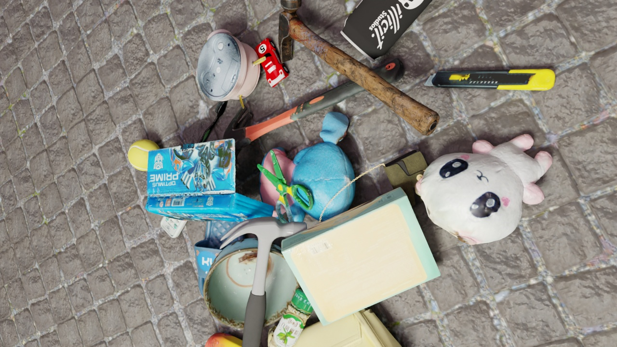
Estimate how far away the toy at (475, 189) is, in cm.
60.3
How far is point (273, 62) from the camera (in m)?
0.780
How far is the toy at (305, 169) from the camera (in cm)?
73.2
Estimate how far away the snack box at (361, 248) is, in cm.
64.8
